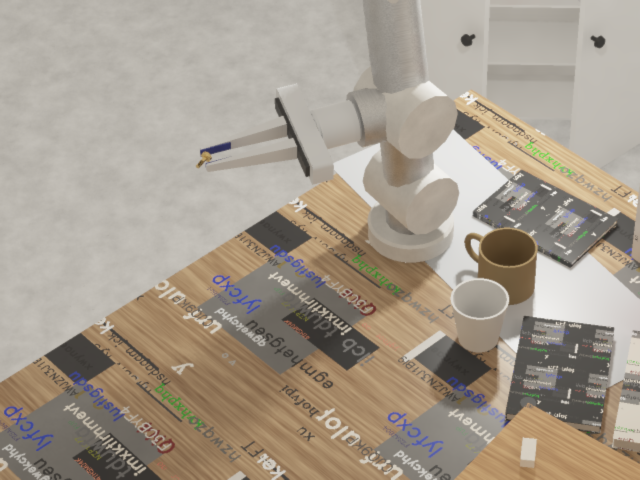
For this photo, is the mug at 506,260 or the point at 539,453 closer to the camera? The point at 539,453 is closer to the camera.
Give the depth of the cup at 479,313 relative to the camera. Estimated at 2.62 m.
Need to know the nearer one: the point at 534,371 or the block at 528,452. It looks like the block at 528,452 is nearer.
